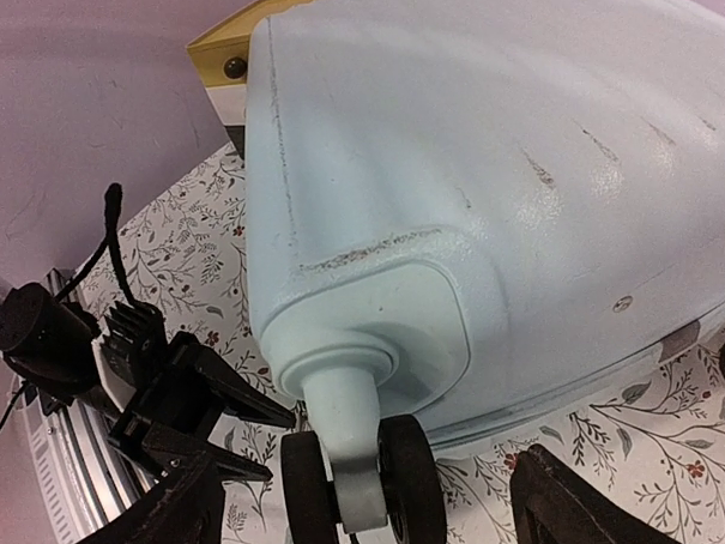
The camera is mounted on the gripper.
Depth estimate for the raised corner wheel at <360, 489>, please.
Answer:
11.6 centimeters
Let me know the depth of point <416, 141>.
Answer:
15.7 centimeters
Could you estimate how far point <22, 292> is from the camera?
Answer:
22.4 centimeters
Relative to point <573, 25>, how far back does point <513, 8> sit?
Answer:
3.2 centimeters
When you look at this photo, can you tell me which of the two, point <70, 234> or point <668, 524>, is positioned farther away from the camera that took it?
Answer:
point <70, 234>
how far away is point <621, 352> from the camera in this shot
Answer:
17.4 centimeters
